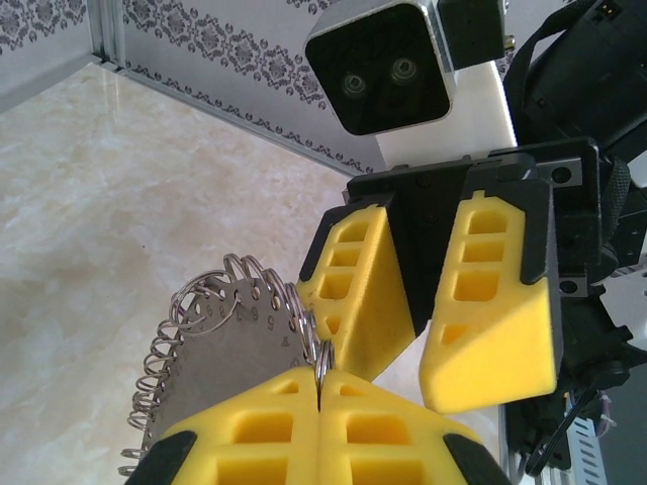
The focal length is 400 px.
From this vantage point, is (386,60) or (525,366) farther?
(386,60)

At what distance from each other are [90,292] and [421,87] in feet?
1.262

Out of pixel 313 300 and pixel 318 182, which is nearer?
pixel 313 300

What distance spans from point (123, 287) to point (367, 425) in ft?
1.300

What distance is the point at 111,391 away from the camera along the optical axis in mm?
346

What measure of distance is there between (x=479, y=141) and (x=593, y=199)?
0.142ft

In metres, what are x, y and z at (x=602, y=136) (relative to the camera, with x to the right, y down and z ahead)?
(0.131, -0.050, 0.180)

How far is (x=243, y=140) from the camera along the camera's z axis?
2.023 feet

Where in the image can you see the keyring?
(227,345)

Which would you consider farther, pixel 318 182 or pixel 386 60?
pixel 318 182

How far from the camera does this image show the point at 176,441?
6.2cm

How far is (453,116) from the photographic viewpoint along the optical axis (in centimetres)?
14.3

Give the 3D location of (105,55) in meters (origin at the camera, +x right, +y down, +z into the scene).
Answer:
(-0.367, -0.332, 0.684)

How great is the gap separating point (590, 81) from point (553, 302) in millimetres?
128

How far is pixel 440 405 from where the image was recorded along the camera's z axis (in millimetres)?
93

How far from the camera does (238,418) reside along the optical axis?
0.070 meters

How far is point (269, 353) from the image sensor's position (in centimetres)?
11.3

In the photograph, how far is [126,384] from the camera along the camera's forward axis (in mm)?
353
